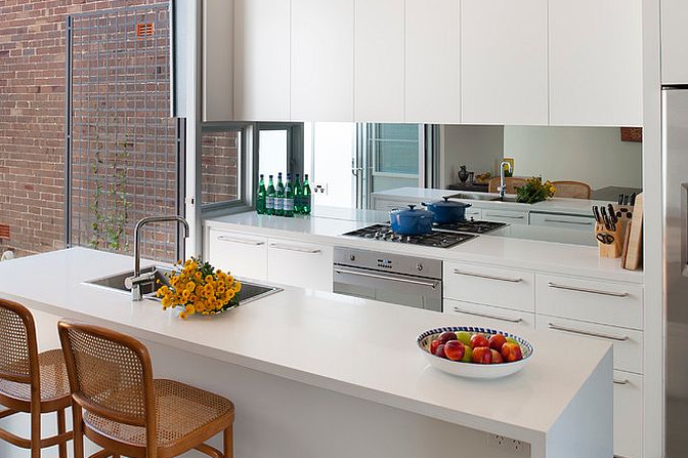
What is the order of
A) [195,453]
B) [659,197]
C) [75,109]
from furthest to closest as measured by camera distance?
[75,109]
[659,197]
[195,453]

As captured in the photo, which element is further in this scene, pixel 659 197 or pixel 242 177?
pixel 242 177

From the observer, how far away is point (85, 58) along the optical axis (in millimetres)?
6330

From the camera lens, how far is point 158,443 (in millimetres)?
2163

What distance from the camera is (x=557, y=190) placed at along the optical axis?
14.0 feet

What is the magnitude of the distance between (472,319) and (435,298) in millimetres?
1221

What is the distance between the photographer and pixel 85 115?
6.39m

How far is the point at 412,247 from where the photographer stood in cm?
410

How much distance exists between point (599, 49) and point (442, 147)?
108cm

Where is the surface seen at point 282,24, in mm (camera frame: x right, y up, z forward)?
(-394, 1293, 4846)

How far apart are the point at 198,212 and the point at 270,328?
258cm

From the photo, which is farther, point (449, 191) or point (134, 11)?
point (134, 11)

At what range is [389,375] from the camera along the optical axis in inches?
81.6

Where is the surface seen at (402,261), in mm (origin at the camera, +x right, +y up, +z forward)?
(312, -176, 4144)

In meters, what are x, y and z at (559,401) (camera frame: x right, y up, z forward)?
(0.53, -0.42, 1.93)

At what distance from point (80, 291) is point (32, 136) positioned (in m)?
4.22

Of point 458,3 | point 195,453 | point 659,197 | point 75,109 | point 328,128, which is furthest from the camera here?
point 75,109

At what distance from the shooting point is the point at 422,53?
431cm

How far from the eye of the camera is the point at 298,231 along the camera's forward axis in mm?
4563

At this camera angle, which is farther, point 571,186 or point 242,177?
point 242,177

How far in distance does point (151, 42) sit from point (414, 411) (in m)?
4.69

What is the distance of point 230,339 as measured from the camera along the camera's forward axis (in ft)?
7.75

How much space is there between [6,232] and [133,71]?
7.09 feet
